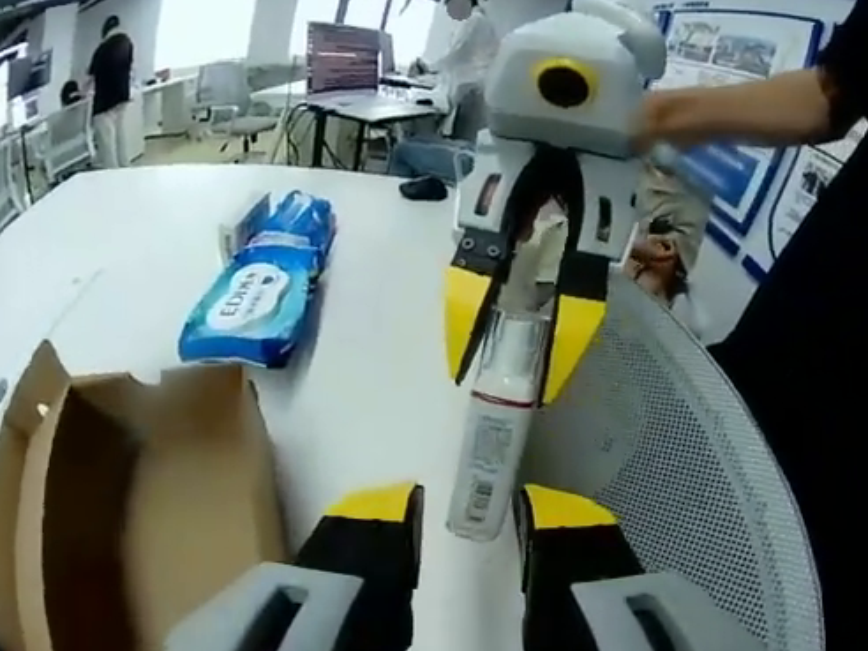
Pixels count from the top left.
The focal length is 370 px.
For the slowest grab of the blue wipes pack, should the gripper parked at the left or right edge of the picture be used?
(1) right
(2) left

(1)

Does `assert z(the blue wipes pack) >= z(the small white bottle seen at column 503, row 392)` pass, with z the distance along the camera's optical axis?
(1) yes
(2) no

(1)

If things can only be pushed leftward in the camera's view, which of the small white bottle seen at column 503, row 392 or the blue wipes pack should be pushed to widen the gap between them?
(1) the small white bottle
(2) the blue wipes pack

(2)

